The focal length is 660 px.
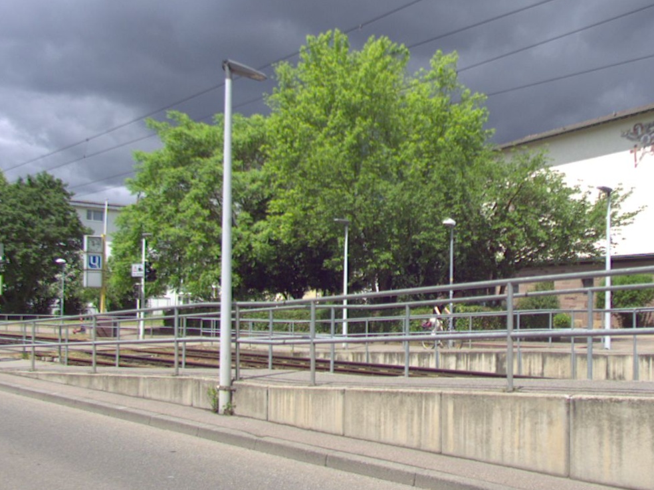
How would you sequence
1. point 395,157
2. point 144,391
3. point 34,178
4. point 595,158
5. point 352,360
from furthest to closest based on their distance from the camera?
point 34,178
point 595,158
point 395,157
point 352,360
point 144,391

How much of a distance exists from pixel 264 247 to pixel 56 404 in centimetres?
2106

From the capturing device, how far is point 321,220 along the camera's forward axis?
1075 inches

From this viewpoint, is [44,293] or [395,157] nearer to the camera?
[395,157]

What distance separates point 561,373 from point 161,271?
2116 centimetres

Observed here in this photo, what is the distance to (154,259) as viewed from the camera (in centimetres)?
3338

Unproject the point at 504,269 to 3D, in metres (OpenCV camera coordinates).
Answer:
(6.76, 0.88, 24.68)

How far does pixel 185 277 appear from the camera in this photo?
29.4 m

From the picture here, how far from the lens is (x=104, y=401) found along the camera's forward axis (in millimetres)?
9790

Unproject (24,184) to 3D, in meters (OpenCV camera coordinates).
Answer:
(-24.04, -4.62, 55.90)

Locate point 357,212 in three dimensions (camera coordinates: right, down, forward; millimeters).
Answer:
(1171, -1168, 24561)

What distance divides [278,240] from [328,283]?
6.23m

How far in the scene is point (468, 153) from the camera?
88.2 ft

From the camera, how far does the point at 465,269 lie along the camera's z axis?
26328 millimetres

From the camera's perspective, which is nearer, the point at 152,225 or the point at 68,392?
the point at 68,392

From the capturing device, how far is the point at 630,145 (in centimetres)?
4364

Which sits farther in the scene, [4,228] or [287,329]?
[4,228]

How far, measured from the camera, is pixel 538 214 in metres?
21.9

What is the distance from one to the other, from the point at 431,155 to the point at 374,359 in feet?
37.6

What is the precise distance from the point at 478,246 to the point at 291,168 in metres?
9.27

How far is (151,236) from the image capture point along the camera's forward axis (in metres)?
30.4

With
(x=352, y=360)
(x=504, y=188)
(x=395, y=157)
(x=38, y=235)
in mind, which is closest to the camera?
(x=352, y=360)

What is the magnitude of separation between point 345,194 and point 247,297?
11736mm
